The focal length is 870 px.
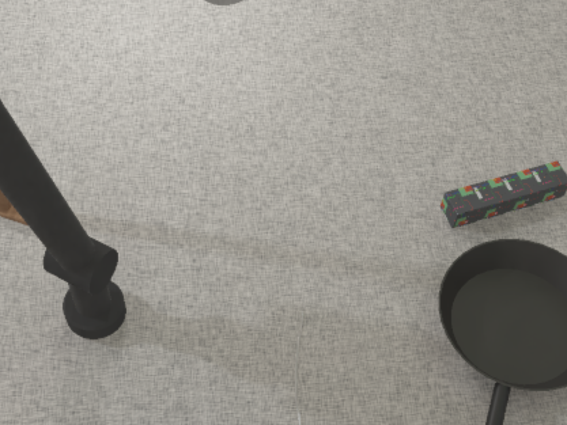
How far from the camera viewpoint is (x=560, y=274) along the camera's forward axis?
126.3 cm

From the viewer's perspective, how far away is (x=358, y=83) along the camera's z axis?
58.39 inches

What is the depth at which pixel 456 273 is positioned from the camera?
1.25 meters

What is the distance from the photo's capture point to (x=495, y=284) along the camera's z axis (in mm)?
1269

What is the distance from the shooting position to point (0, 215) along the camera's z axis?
4.228ft

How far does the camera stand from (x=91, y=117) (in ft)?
4.63

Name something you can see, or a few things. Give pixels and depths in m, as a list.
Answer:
- pan (521, 326): 1.232 m
- box (505, 194): 1.317 m

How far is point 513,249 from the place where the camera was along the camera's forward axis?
1.27 m

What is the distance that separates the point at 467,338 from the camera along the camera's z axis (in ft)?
3.99
